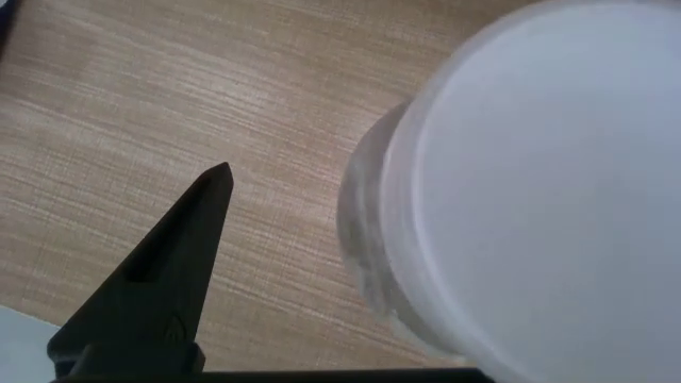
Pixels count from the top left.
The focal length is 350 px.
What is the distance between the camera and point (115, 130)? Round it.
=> I'd say 10 in.
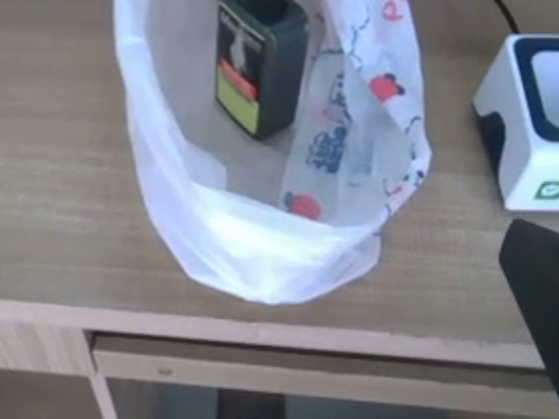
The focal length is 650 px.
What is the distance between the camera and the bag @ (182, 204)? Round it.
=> I'd say 14 in.
